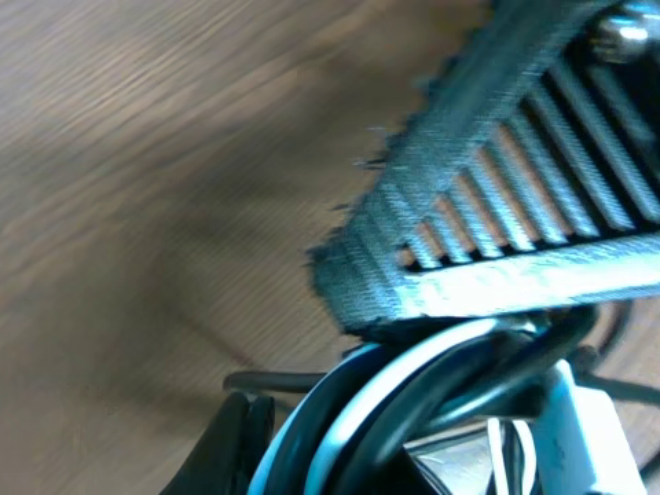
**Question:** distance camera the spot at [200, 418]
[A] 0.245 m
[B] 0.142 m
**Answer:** A

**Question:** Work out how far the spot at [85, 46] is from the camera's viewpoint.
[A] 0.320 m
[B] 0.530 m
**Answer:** A

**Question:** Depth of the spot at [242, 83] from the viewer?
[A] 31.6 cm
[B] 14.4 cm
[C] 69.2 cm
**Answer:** A

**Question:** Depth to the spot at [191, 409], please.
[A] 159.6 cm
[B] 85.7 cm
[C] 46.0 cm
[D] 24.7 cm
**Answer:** D

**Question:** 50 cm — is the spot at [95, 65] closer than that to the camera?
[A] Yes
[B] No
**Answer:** A

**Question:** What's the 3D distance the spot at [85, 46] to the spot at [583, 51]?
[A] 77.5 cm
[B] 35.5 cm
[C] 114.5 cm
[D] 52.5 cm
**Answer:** B

